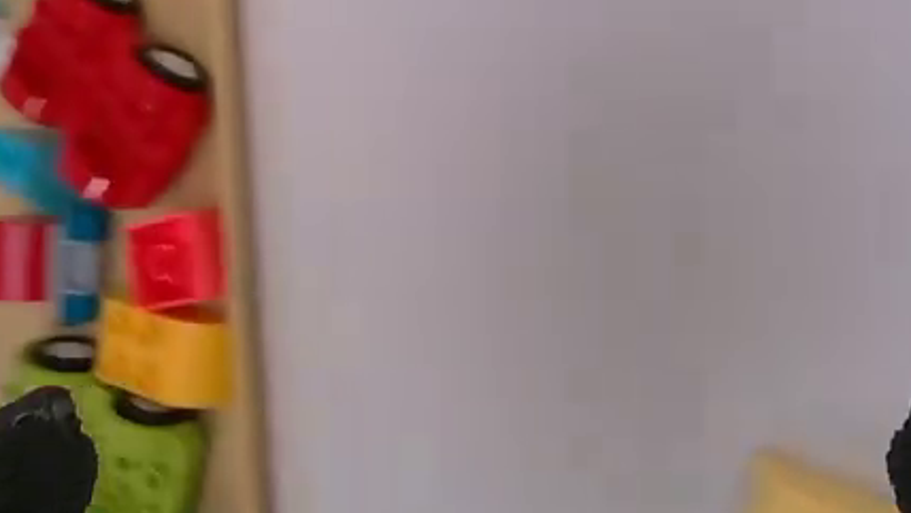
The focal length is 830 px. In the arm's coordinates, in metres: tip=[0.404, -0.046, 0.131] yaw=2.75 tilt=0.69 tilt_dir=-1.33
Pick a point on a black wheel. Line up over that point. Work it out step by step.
Black wheel: at (133, 407)
Going straight down, the gripper lands at: (729, 298)
Gap right in the picture ~ -0.217 m
Gap up in the picture ~ -0.049 m
Picture right, in the arm's axes = (cos(yaw), sin(yaw)) = (cos(2.75), sin(2.75)) = (-0.924, 0.382)
Picture up, in the arm's axes = (-sin(yaw), cos(yaw)) = (-0.382, -0.924)
Move = gap right * picture right + gap up * picture up = -0.217 * (-0.924, 0.382) + (-0.049) * (-0.382, -0.924) = (0.219, -0.038) m
Goal = tip + move = (0.404, -0.046) + (0.219, -0.038) = (0.623, -0.084) m
Length of the move = sqrt(0.219**2 + (-0.038)**2) = 0.222 m
Already lined up (within 0.02 m)? 0.222 >= 0.02, so no
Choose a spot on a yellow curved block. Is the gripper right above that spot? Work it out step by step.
Yellow curved block: at (171, 358)
Going straight down, the gripper lands at: (729, 298)
Gap right in the picture ~ -0.192 m
Gap up in the picture ~ -0.028 m
Picture right, in the arm's axes = (cos(yaw), sin(yaw)) = (cos(2.75), sin(2.75)) = (-0.924, 0.382)
Picture up, in the arm's axes = (-sin(yaw), cos(yaw)) = (-0.382, -0.924)
Move = gap right * picture right + gap up * picture up = -0.192 * (-0.924, 0.382) + (-0.028) * (-0.382, -0.924) = (0.188, -0.047) m
Goal = tip + move = (0.404, -0.046) + (0.188, -0.047) = (0.592, -0.093) m
Length of the move = sqrt(0.188**2 + (-0.047)**2) = 0.194 m
Lined up (within 0.02 m)? 0.194 >= 0.02, so no
